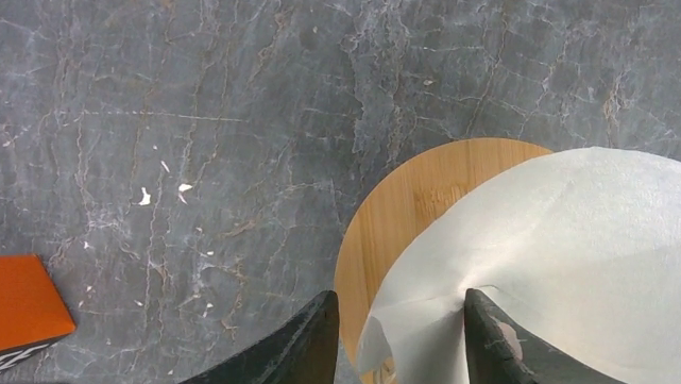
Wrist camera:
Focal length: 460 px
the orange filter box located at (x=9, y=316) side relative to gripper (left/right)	left
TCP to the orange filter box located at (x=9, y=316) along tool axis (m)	0.04
